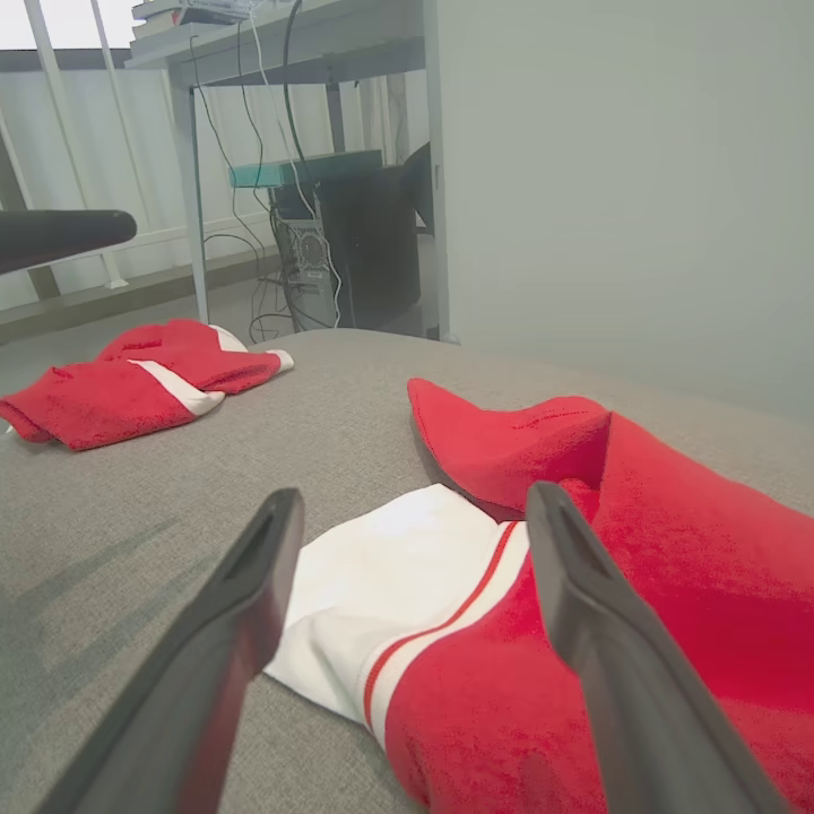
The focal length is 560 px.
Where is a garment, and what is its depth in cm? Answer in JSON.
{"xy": [173, 365], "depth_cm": 45.7}
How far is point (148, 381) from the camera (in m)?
0.426
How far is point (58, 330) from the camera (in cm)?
222.2
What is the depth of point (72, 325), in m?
2.234
